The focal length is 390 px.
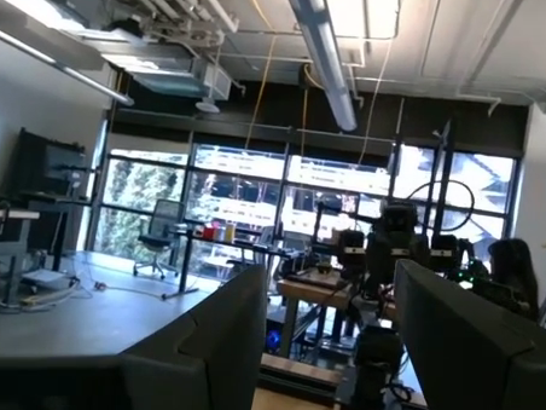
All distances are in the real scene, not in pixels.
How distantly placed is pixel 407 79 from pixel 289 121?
1537 millimetres

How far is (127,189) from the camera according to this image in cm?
551.5

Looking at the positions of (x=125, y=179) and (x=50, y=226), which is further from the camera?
(x=125, y=179)

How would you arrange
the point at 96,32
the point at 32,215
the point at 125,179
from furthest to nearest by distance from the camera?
the point at 125,179 > the point at 96,32 > the point at 32,215

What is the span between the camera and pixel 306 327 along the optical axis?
3.16m

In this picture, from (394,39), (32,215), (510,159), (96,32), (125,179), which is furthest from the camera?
(125,179)

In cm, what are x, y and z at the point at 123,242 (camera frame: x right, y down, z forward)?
(-204.1, 51.8, 546.8)

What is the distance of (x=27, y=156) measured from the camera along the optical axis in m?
3.91

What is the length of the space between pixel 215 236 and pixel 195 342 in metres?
4.84

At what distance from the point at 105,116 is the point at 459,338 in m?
5.72

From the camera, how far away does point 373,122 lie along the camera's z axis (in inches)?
189.69

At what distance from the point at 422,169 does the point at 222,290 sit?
193.55 inches

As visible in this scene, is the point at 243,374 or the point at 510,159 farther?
the point at 510,159

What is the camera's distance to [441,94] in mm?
4518

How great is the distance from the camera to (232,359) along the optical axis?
7.0 centimetres

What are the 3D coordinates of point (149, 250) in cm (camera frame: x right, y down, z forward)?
(-166.9, 62.5, 537.9)

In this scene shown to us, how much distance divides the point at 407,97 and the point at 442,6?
168.3cm

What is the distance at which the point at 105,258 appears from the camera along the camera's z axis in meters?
5.48

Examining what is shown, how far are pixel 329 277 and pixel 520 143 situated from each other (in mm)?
3329

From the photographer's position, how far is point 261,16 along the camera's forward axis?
3.77 m

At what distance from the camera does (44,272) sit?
4285 mm

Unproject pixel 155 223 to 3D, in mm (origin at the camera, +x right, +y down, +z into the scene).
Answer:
(-1585, 248, 5379)

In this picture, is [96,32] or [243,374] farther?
[96,32]
